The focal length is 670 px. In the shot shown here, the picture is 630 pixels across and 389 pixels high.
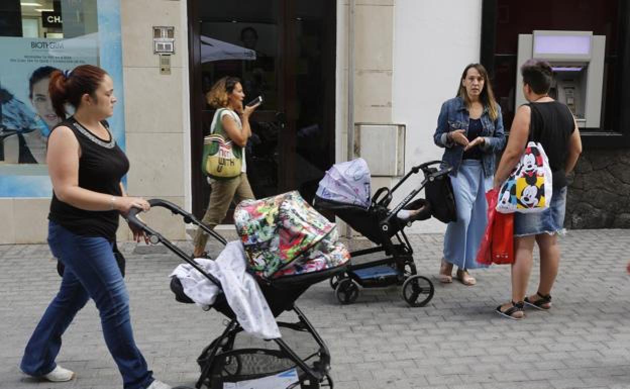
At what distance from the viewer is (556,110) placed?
16.1 feet

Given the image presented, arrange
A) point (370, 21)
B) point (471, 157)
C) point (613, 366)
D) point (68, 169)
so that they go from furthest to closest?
1. point (370, 21)
2. point (471, 157)
3. point (613, 366)
4. point (68, 169)

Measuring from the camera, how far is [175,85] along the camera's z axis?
711 centimetres

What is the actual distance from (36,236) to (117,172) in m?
4.11

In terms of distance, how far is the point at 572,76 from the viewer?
7953mm

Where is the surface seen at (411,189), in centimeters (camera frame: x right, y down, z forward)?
(111, -6, 767)

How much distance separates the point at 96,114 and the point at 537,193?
9.77 ft

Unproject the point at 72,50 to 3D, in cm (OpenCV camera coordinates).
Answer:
(-256, -152, 706)

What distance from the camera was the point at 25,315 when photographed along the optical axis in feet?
16.6

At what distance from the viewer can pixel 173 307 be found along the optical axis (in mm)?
5262

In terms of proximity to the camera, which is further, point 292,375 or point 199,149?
point 199,149

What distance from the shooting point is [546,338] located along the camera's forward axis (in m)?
4.61

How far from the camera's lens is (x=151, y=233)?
3264 mm

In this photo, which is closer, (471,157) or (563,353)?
(563,353)

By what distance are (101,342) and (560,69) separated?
238 inches

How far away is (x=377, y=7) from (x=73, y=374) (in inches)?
196

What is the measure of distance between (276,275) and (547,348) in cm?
218

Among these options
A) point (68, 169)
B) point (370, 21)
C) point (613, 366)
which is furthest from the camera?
point (370, 21)

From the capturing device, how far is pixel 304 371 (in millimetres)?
3455

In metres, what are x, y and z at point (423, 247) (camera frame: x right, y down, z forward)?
(1.17, 0.57, 7.19)

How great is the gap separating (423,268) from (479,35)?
2.90 metres

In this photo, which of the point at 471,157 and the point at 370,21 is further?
the point at 370,21

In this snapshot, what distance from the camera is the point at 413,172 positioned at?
5527 millimetres
